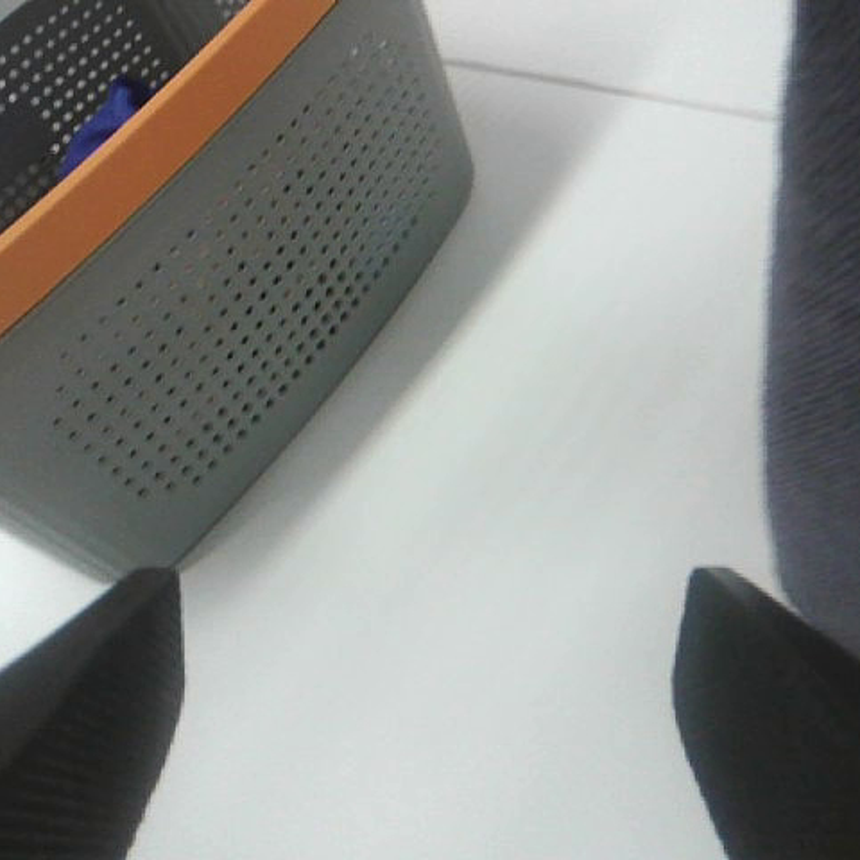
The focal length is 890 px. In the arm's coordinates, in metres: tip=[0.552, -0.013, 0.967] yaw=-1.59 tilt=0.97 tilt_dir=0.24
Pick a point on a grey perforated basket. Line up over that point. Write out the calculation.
Grey perforated basket: pixel (128, 389)
Where the gripper would land: (662, 834)
Gap right in the picture ≈ -0.187 m
Gap up in the picture ≈ 0.168 m
Picture right, in the arm's axes = (cos(yaw), sin(yaw)) = (cos(-1.59), sin(-1.59)) = (-0.019, -1.000)
Picture up, in the arm's axes = (-sin(yaw), cos(yaw)) = (1.000, -0.019)
Move = gap right * picture right + gap up * picture up = -0.187 * (-0.019, -1.000) + 0.168 * (1.000, -0.019) = (0.172, 0.184) m
New position = tip + move = (0.552, -0.013) + (0.172, 0.184) = (0.724, 0.171) m
Distance to move = sqrt(0.172^2 + 0.184^2) = 0.252 m
Lined up already (within 0.02 m)? 0.252 >= 0.02, so no
